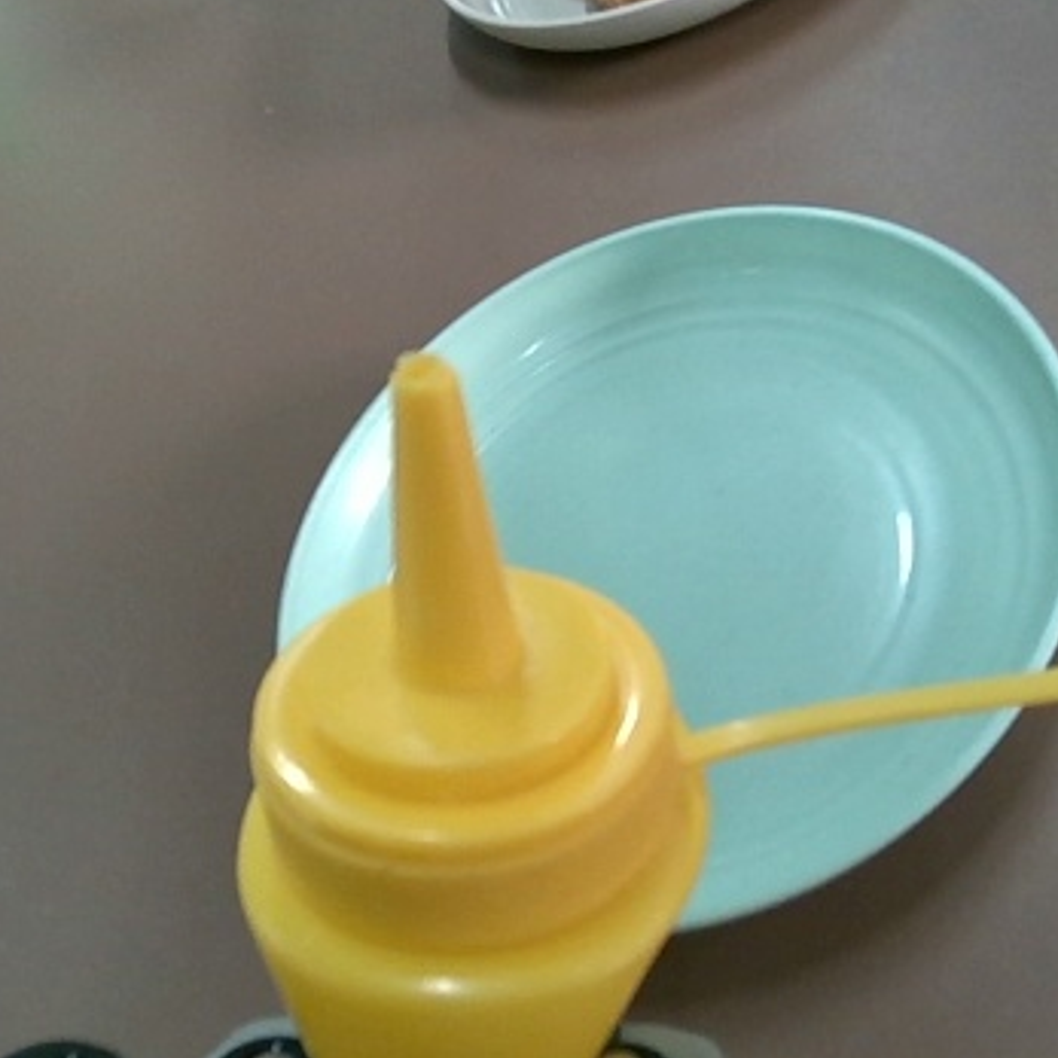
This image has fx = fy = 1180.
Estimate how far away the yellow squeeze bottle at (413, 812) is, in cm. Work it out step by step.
Actual size ≈ 4.1 cm
Edge pixels: (253, 747), (676, 920)
Apparent size = √((676 − 253)² + (920 − 747)²) = 457 px
Distance from the camera = focal length × actual size ÷ apparent size = 1180 × 4.1 ÷ 457 = 10.6 cm
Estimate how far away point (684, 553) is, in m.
0.294
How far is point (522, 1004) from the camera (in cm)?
10.2
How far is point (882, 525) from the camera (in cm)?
27.5
